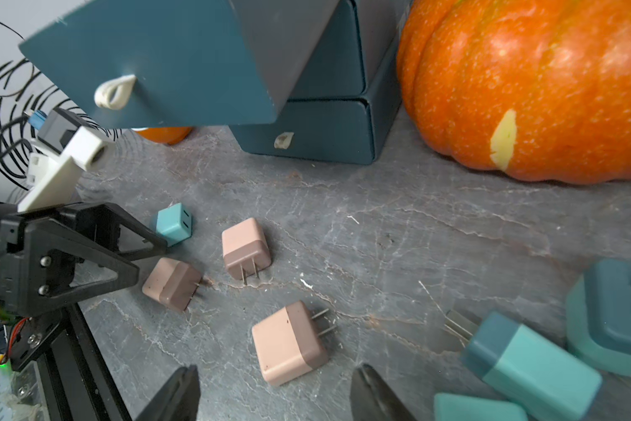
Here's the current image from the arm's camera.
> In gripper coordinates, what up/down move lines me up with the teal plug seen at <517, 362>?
You'd move 3.1 centimetres down.
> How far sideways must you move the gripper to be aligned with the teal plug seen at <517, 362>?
Best guess: 11.8 centimetres right.
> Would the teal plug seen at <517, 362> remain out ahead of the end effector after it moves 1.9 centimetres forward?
Yes
